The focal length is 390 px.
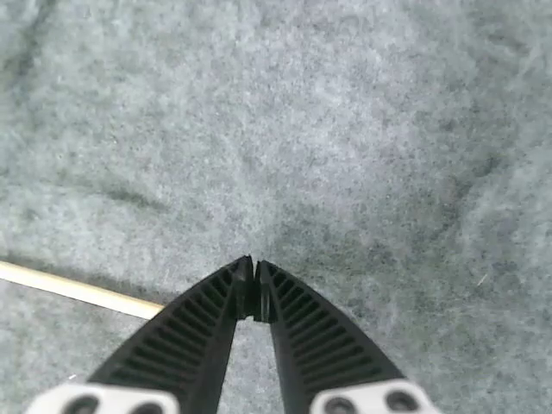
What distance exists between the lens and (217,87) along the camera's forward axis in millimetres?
142

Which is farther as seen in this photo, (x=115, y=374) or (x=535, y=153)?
(x=535, y=153)

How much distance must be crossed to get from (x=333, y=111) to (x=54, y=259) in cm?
11.4

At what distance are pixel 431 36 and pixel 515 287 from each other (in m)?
0.10

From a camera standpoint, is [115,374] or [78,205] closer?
[115,374]

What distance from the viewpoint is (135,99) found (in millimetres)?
141

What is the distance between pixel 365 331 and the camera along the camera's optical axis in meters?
0.14

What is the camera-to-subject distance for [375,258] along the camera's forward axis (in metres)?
0.14

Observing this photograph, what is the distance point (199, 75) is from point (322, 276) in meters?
0.09

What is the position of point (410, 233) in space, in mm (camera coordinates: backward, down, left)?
(-141, 9, -46)

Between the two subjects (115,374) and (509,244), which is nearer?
(115,374)

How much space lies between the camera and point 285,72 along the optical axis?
0.466ft

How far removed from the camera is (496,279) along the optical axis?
0.14m

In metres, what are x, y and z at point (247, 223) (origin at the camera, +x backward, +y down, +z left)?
(-0.142, 0.006, 0.014)

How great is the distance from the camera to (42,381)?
140mm

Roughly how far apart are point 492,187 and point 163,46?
129 mm

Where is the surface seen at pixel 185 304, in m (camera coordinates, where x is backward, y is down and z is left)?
(-0.101, 0.025, 0.026)

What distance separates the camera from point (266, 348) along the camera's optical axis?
0.14 m

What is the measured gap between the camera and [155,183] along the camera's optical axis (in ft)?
0.46

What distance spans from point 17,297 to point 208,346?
0.10 metres

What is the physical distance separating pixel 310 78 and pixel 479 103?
0.203ft
